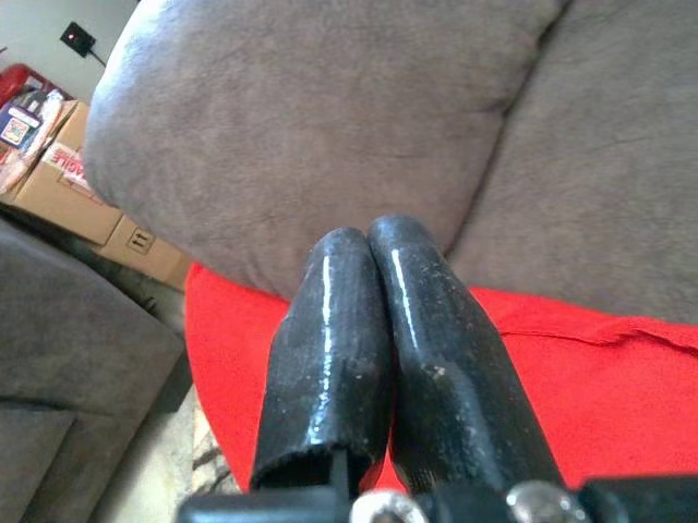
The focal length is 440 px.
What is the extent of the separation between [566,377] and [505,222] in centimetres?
9.0

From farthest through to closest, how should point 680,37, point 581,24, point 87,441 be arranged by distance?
point 87,441 > point 581,24 > point 680,37

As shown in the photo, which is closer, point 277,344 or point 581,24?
point 277,344

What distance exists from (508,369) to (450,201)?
21.4 cm

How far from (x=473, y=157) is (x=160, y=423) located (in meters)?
0.969

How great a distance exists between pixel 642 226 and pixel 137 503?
1.063 m

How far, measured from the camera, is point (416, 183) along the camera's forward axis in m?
0.250

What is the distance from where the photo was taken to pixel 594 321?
0.211m

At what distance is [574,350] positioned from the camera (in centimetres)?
21.4

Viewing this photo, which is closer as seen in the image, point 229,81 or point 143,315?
point 229,81

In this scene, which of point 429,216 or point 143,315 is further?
point 143,315

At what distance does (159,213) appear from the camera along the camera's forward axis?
0.253 m

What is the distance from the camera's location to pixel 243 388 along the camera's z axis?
0.907 feet

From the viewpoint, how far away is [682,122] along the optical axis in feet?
0.687

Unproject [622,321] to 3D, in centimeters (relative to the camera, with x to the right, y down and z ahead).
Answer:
(13.0, 3.2, 20.4)

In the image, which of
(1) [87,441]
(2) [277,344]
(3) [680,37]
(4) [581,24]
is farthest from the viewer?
(1) [87,441]

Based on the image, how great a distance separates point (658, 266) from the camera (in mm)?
200

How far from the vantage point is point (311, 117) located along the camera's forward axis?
23.2 centimetres

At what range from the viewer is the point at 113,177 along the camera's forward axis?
26.1 cm

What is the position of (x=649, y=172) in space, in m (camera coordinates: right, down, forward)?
(0.148, -0.040, 0.212)

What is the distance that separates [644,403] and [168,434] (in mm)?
978

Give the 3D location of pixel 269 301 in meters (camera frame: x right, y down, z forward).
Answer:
(-0.048, 0.030, 0.282)

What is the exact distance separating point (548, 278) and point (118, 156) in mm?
250
